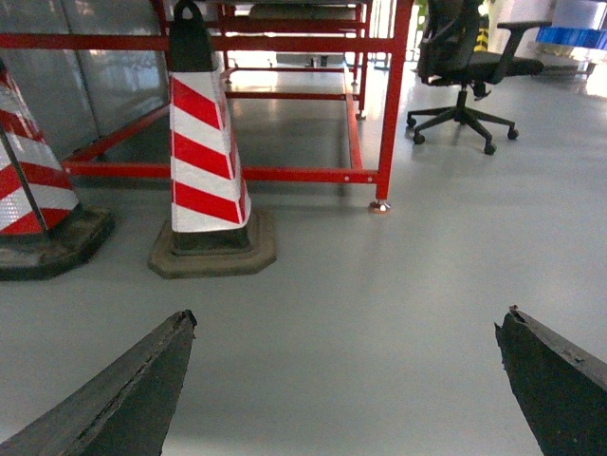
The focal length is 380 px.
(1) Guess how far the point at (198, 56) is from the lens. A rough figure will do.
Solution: 0.91 m
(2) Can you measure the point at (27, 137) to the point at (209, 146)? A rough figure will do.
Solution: 0.50 m
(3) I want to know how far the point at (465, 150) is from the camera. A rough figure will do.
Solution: 2.01 m
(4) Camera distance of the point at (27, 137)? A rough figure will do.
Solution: 1.02 m
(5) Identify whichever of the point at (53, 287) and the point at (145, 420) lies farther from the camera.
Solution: the point at (53, 287)
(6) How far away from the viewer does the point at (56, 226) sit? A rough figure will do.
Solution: 1.10 m
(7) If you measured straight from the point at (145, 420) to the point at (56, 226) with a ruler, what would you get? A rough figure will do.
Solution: 1.24 m
